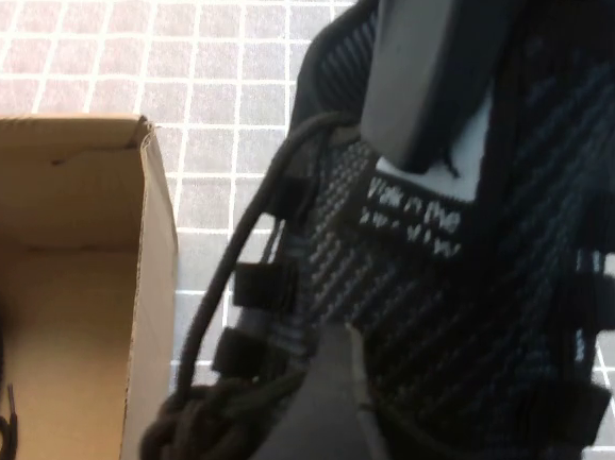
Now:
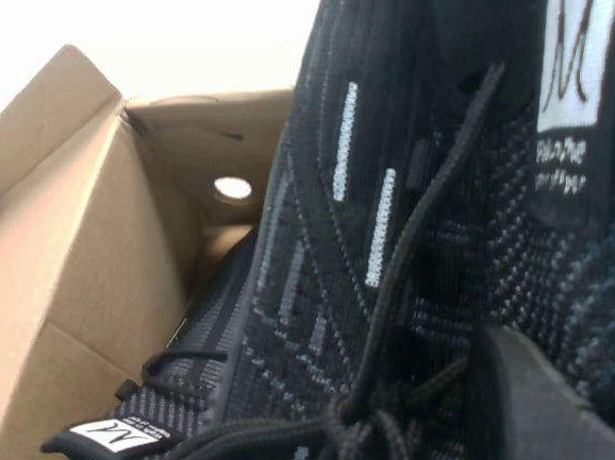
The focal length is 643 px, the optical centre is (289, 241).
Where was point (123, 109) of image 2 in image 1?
out of view
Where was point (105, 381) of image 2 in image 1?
out of view
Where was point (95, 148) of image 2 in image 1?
out of view
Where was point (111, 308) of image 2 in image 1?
out of view
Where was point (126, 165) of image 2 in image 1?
out of view
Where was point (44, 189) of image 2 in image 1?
out of view
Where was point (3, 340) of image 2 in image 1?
out of view
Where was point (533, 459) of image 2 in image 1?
on the gripper
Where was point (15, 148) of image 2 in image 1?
out of view
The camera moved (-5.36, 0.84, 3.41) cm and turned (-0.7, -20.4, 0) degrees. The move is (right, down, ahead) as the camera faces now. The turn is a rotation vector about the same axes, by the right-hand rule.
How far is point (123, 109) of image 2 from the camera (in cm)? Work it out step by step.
In image 1: out of view, so can't triangulate
Depth by eye ≈ 35.8 cm
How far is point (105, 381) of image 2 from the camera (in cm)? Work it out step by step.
In image 1: out of view, so can't triangulate
Depth by eye ≈ 32.9 cm
